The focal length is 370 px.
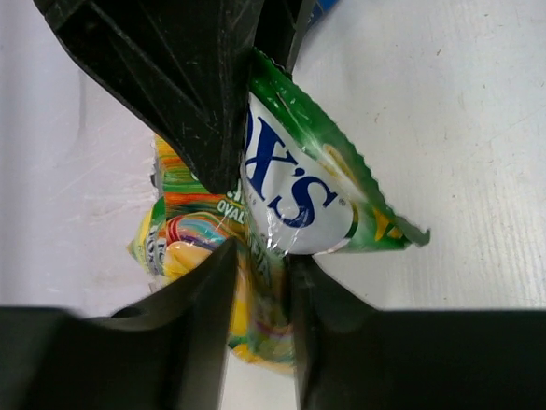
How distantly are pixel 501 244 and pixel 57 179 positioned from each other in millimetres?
425

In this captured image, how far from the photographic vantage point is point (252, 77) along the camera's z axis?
0.390 feet

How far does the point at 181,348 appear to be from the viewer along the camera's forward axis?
0.06m

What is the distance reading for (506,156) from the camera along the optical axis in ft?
0.72

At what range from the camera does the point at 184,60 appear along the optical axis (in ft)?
0.38

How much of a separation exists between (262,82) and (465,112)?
0.17 meters

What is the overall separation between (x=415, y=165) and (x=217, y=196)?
149 millimetres

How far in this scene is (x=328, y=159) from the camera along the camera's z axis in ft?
0.37

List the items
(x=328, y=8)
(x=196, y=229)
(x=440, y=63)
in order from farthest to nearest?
(x=328, y=8) → (x=440, y=63) → (x=196, y=229)

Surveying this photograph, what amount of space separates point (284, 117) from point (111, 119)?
31.2cm

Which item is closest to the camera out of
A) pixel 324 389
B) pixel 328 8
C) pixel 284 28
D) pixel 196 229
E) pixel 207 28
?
pixel 324 389

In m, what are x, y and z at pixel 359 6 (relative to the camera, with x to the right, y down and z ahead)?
(0.064, -0.146, 0.267)

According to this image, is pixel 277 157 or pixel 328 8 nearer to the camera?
pixel 277 157

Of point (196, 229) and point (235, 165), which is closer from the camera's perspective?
point (235, 165)

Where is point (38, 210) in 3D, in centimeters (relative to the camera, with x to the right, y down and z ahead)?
(-26.7, 0.6, 41.7)

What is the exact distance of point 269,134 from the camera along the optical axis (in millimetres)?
117

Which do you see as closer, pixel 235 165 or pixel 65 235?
pixel 235 165

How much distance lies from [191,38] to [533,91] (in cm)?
21.0

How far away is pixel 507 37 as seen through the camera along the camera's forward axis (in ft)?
0.73

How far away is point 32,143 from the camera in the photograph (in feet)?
1.43

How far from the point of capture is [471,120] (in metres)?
0.23

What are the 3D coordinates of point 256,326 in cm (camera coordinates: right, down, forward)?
(-0.6, 4.4, 13.4)

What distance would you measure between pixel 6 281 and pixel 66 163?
0.17m
